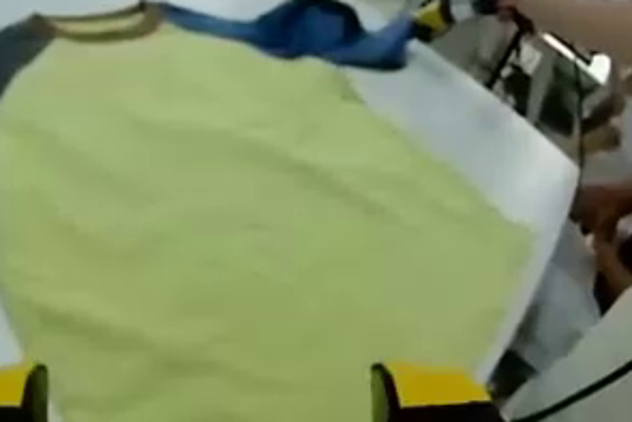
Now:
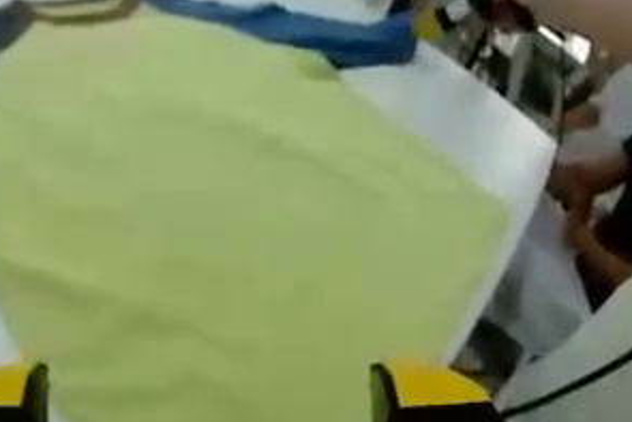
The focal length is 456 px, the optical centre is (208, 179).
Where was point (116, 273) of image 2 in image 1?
[141, 308]
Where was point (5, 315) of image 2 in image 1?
[25, 351]
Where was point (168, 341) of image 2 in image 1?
[193, 381]
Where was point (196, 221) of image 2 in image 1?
[223, 255]
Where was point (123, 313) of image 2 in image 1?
[147, 352]
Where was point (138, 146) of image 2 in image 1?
[164, 173]
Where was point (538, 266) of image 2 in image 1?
[557, 289]
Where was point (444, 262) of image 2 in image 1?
[470, 296]
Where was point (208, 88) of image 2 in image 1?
[236, 112]
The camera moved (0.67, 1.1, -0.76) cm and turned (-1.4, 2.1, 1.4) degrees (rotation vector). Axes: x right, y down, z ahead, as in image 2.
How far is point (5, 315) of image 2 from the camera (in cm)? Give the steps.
In image 1: (25, 351)
Lens distortion: too large to triangulate
Depth by eye ≈ 17.8 cm
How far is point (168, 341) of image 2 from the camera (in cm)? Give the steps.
In image 1: (193, 381)
Lens distortion: too large to triangulate
Depth by eye ≈ 19.0 cm
